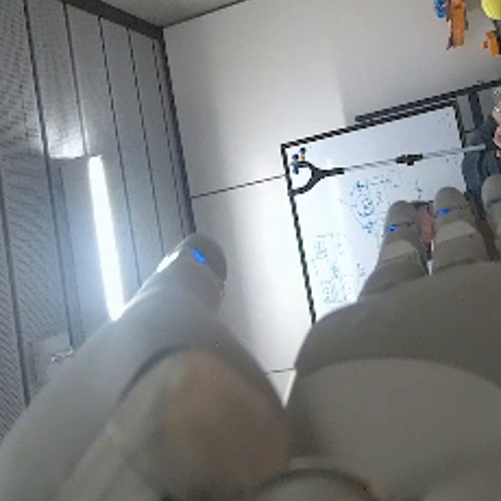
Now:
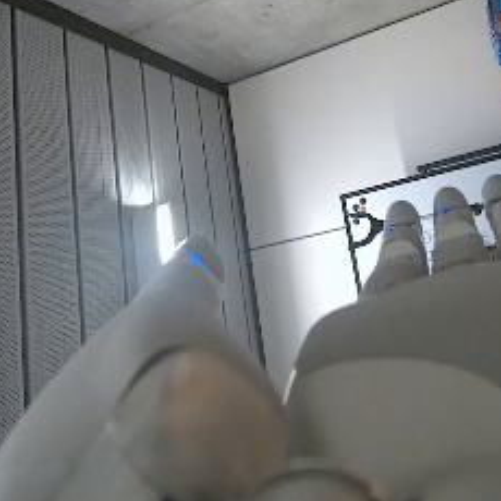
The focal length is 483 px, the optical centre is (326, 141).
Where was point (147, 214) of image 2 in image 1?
[78, 167]
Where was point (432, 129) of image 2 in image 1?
[372, 79]
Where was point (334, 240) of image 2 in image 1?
[274, 188]
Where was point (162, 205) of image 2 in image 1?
[94, 157]
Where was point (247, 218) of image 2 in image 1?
[186, 167]
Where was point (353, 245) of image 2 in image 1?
[292, 192]
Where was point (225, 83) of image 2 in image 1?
[160, 27]
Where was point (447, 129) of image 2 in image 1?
[386, 78]
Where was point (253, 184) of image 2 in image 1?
[192, 132]
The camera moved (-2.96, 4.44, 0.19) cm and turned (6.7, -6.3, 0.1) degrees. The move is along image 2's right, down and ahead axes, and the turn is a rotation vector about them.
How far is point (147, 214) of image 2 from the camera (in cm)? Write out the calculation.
Same point in image 1: (78, 167)
Lens distortion: small, but non-square pixels can throw off triangulation
Estimated depth ~ 193.1 cm
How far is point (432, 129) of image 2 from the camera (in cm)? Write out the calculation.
Same point in image 1: (372, 79)
Lens distortion: small, but non-square pixels can throw off triangulation
Estimated depth ~ 235.0 cm
